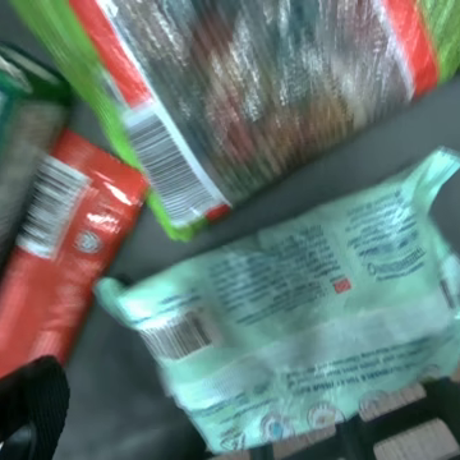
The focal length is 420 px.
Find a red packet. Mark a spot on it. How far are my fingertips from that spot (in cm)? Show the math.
Where the fingertips would meet: at (270, 378), depth ≈ 9.5 cm
Red packet: at (90, 189), depth ≈ 14.2 cm
Ahead = object depth - fingertip depth = 14.2 - 9.5 = 4.7 cm
Right of the fingertips ≈ -6.2 cm
Down from the fingertips ≈ -4.8 cm
Distance = √(ahead² + right² + down²) = √(4.7² + (-6.2)² + (-4.8)²) = 9.1 cm
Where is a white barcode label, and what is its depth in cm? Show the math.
Pixel: (61, 180)
Edges: (29, 251), (68, 166)
Apparent size = √((68 - 29)² + (251 - 166)²) = 94 px
Real size ≈ 3.4 cm
Distance from the camera = focal length · real size / apparent size = 420 · 3.4 / 94 = 15.2 cm
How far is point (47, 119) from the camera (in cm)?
12.9
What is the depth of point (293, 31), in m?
0.12
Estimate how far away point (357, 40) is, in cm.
11.8
